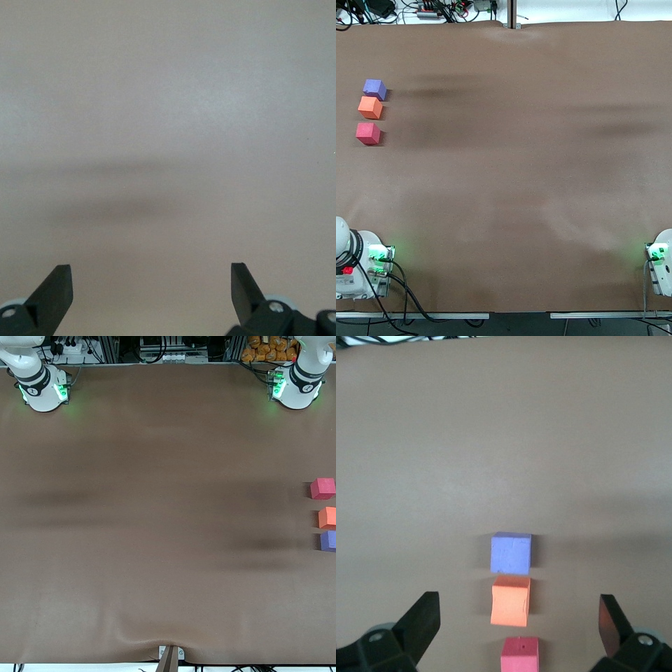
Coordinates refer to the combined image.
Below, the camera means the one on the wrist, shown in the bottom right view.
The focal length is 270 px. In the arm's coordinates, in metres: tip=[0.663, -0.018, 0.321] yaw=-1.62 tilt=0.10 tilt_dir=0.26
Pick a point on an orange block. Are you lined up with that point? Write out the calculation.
Orange block: pixel (511, 601)
Where the gripper would land: (537, 542)
Offset right in the image ~ -0.042 m
Offset up in the image ~ -0.087 m
Image right, in the arm's axes = (cos(yaw), sin(yaw)) = (cos(-1.62), sin(-1.62)) = (-0.049, -0.999)
Image up, in the arm's axes = (-sin(yaw), cos(yaw)) = (0.999, -0.049)
Move = offset right * image right + offset up * image up = -0.042 * (-0.049, -0.999) + (-0.087) * (0.999, -0.049) = (-0.085, 0.046) m
Target = tip + move = (0.663, -0.018) + (-0.085, 0.046) = (0.578, 0.028) m
Length of the move = sqrt((-0.085)**2 + 0.046**2) = 0.097 m
Lined up (within 0.02 m)? 0.097 >= 0.02, so no
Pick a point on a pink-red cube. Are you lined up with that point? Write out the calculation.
Pink-red cube: pixel (520, 654)
Where the gripper would land: (537, 542)
Offset right in the image ~ -0.030 m
Offset up in the image ~ -0.183 m
Image right, in the arm's axes = (cos(yaw), sin(yaw)) = (cos(-1.62), sin(-1.62)) = (-0.049, -0.999)
Image up, in the arm's axes = (-sin(yaw), cos(yaw)) = (0.999, -0.049)
Move = offset right * image right + offset up * image up = -0.030 * (-0.049, -0.999) + (-0.183) * (0.999, -0.049) = (-0.181, 0.039) m
Target = tip + move = (0.663, -0.018) + (-0.181, 0.039) = (0.482, 0.021) m
Length of the move = sqrt((-0.181)**2 + 0.039**2) = 0.185 m
Lined up (within 0.02 m)? 0.185 >= 0.02, so no
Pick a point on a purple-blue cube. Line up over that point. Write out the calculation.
Purple-blue cube: pixel (511, 552)
Where the gripper would land: (537, 542)
Offset right in the image ~ -0.040 m
Offset up in the image ~ -0.009 m
Image right, in the arm's axes = (cos(yaw), sin(yaw)) = (cos(-1.62), sin(-1.62)) = (-0.049, -0.999)
Image up, in the arm's axes = (-sin(yaw), cos(yaw)) = (0.999, -0.049)
Move = offset right * image right + offset up * image up = -0.040 * (-0.049, -0.999) + (-0.009) * (0.999, -0.049) = (-0.007, 0.040) m
Target = tip + move = (0.663, -0.018) + (-0.007, 0.040) = (0.656, 0.022) m
Length of the move = sqrt((-0.007)**2 + 0.040**2) = 0.041 m
Lined up already (within 0.02 m)? 0.041 >= 0.02, so no
